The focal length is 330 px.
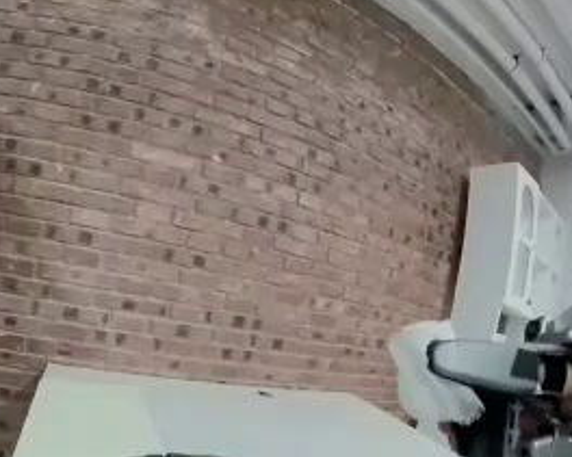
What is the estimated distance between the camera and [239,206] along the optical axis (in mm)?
1114

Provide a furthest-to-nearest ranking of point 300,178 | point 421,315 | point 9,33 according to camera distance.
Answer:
point 421,315, point 300,178, point 9,33

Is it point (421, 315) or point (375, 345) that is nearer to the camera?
point (375, 345)

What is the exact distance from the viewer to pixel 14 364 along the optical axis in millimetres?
669

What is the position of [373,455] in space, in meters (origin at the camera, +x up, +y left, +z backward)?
(-0.600, -0.283, -0.803)

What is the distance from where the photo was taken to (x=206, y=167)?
105.9 centimetres

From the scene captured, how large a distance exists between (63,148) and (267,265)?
768 millimetres

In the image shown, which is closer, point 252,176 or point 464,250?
point 252,176

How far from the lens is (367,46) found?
5.063ft

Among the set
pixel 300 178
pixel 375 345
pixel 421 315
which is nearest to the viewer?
pixel 300 178

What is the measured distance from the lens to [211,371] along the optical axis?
1025 mm

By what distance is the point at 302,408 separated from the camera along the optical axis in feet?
3.38

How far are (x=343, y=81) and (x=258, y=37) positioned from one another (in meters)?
0.40

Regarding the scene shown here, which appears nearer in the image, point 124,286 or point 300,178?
point 124,286

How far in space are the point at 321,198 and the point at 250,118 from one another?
397mm

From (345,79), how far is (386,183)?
46.8cm

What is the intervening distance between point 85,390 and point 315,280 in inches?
36.07

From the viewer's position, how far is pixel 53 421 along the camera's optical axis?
1.266ft

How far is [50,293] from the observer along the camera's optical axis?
2.482 feet

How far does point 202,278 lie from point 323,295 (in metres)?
0.51

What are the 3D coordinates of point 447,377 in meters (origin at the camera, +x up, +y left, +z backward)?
(-0.094, -0.114, -0.212)

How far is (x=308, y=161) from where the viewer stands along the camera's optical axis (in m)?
1.29

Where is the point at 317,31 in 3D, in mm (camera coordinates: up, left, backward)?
(824, -170, -1381)
